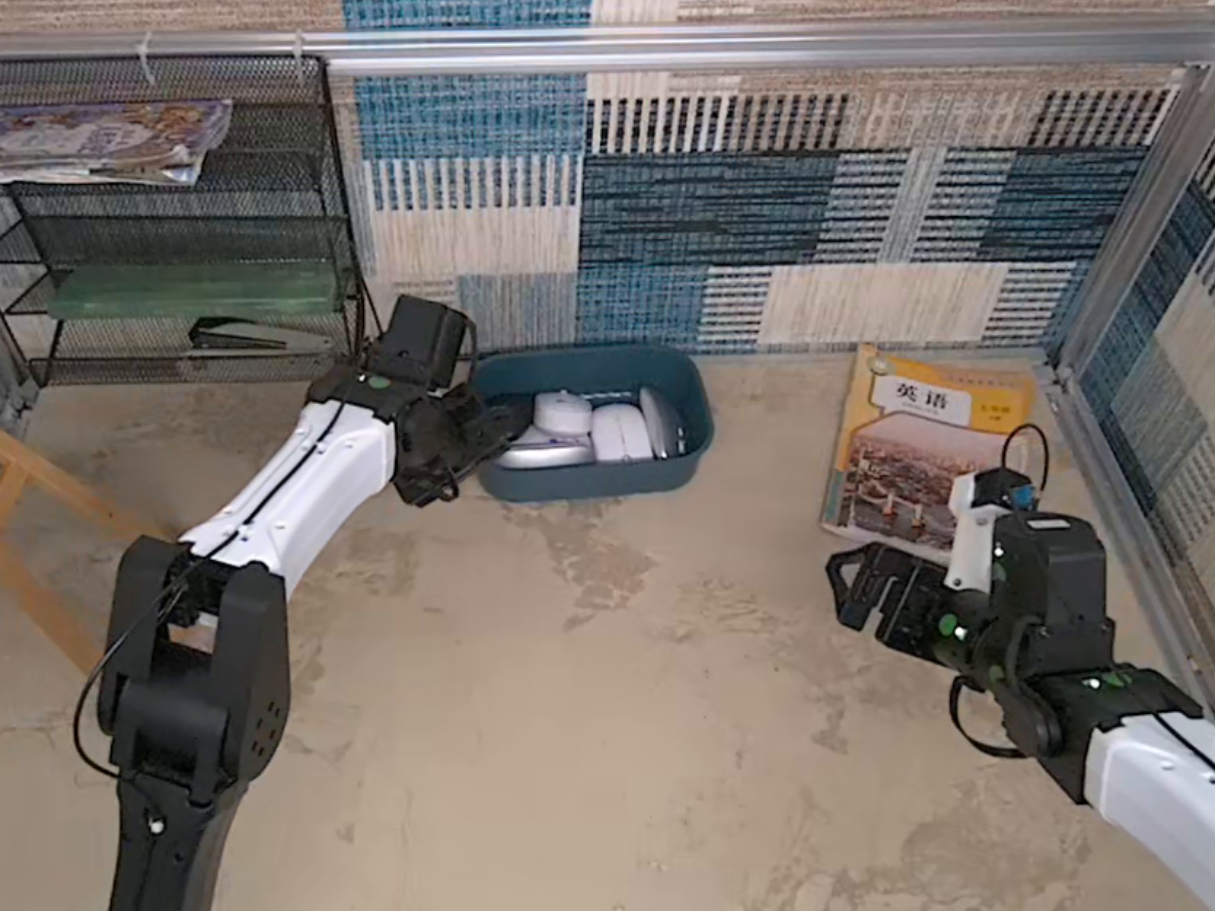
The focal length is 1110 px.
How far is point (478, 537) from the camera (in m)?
1.082
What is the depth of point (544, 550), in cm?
107.1
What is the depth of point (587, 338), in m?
1.245
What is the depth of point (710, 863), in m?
0.885
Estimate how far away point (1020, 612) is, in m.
0.682
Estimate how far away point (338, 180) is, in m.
1.041
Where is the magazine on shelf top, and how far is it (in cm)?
(63, 133), 91.8 cm
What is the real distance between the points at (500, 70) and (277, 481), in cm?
50.7
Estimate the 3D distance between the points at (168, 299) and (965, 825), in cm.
81.7
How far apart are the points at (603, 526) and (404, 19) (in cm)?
50.1
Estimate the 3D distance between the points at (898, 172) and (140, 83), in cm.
71.5
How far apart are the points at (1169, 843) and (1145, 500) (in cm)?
70.0
